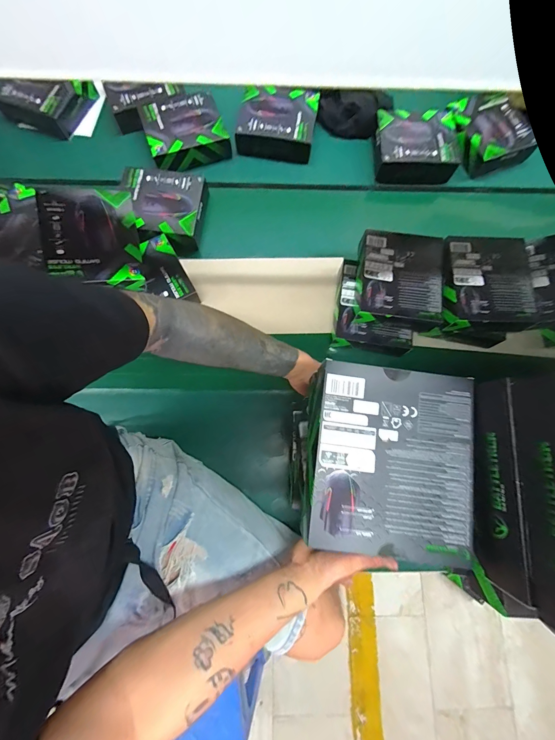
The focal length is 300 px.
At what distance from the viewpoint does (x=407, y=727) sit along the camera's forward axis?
105.5 cm

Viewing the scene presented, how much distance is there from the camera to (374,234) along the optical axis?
0.59m

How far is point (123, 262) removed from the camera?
1.883 feet

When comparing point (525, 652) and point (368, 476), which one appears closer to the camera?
point (368, 476)

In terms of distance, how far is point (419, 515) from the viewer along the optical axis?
0.29m

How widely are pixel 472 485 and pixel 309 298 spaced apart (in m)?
0.50

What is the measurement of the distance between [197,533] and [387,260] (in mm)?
582

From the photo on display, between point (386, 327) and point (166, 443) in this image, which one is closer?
point (166, 443)

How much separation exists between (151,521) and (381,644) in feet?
4.05

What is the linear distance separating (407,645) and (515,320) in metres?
1.23

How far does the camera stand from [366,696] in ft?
3.57

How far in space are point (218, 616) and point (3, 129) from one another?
1.11 m

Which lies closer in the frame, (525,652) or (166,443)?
(166,443)

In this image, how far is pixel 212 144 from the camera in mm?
697

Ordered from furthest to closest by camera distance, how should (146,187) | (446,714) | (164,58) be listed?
(446,714), (146,187), (164,58)

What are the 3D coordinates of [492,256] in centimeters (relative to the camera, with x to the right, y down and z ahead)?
(42.0, -22.1, 59.1)

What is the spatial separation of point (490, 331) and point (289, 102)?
69.6 centimetres

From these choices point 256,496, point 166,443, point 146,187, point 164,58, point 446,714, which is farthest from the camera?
point 446,714

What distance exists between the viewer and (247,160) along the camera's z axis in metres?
0.73

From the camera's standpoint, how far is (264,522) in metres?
0.53

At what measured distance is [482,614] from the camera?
3.702ft

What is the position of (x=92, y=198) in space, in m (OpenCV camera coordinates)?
(-0.339, -0.314, 0.555)

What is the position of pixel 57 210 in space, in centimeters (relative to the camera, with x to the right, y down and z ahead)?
(-39.1, -28.4, 53.8)
